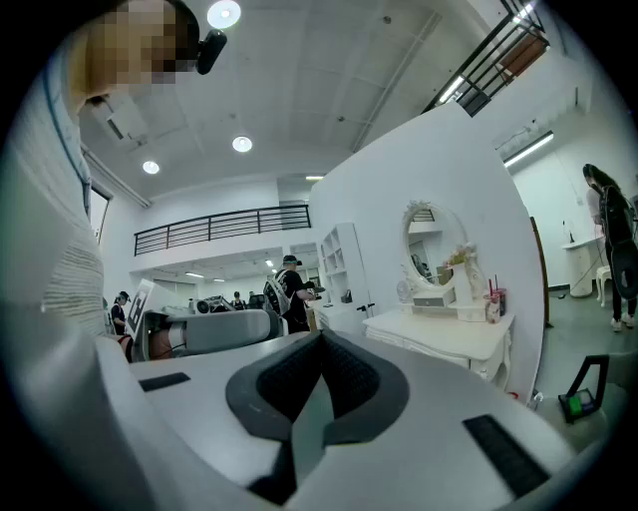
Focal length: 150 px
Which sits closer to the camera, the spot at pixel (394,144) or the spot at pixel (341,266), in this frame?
Should be the spot at pixel (394,144).
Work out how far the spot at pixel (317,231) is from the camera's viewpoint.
About 3.83 m.
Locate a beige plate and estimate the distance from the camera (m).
I can't find the beige plate in this picture.
